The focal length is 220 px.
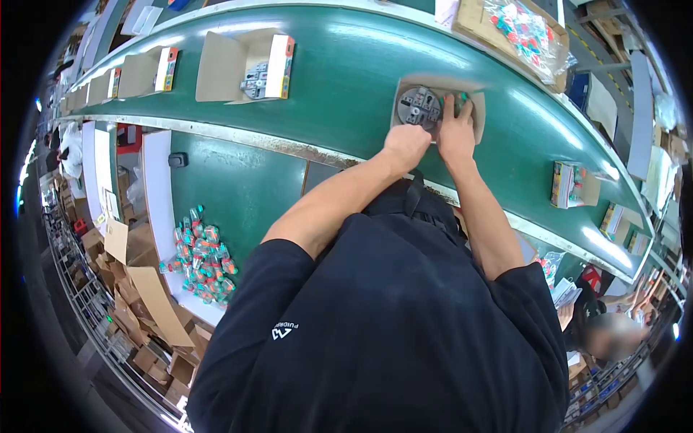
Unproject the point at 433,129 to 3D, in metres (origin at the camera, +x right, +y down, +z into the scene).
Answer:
(0.184, -0.208, 0.498)

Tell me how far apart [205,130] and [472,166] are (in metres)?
0.74

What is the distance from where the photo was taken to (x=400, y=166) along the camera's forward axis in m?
0.38

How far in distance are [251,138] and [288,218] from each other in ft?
1.28

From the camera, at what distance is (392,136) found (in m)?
0.41

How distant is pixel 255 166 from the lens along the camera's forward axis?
22.77 inches

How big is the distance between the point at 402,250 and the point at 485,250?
169mm

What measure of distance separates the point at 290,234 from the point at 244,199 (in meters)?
0.46

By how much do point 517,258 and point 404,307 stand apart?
230 millimetres

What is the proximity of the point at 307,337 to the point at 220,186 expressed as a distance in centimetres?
64.4

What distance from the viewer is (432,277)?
21.6 centimetres

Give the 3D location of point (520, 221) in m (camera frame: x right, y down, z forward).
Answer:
(0.507, 0.025, 0.560)

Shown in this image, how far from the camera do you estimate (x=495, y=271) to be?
291 millimetres

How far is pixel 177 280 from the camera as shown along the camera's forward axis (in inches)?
30.05

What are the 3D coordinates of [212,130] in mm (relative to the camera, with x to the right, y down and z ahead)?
(-454, -258, 541)

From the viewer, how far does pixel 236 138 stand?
54.4cm

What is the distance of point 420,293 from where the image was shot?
0.645 ft

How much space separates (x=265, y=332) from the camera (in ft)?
0.52
